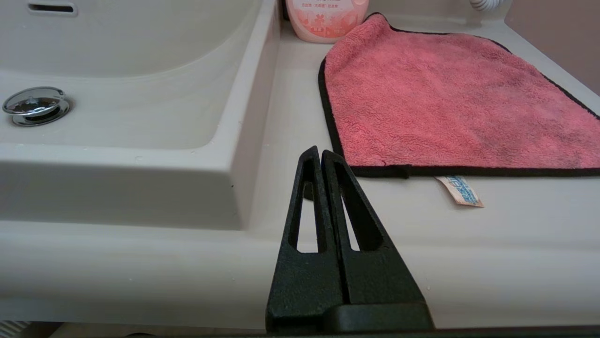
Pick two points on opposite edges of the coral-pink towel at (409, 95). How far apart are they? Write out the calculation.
Actual size ≈ 27.8 cm
Edges: (321, 95), (570, 95)
Size in pixels = 570 − 321 = 249 px
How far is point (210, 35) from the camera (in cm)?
39.5
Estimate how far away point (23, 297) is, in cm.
17.7
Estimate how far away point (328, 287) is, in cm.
7.0
